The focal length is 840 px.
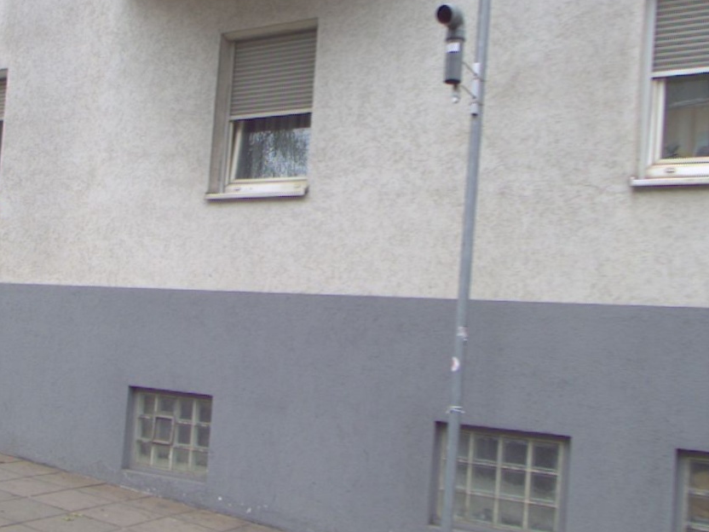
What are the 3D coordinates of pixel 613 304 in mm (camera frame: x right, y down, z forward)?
(1619, 246, 5517)

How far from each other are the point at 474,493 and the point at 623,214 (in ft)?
6.67

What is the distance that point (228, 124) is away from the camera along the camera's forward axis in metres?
7.18

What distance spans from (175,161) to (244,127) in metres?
0.64

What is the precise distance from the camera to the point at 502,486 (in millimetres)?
5719

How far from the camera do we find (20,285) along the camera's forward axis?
784 cm

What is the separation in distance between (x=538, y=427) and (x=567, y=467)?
307 millimetres

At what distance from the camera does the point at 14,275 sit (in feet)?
25.8

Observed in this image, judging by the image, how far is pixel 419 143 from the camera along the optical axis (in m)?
6.24

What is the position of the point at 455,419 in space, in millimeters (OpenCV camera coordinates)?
(650, 971, 5551)

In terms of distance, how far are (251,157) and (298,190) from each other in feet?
2.76

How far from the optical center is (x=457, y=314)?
595cm

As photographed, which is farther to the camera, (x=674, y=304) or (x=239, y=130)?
(x=239, y=130)

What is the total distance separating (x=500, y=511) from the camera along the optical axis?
18.7 feet

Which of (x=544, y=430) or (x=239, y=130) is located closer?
(x=544, y=430)

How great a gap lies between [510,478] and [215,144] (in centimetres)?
349

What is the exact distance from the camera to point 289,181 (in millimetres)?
6869

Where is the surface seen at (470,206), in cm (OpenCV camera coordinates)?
(75, -37, 568)

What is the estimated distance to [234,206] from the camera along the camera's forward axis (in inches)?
271

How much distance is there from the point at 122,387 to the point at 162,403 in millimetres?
387
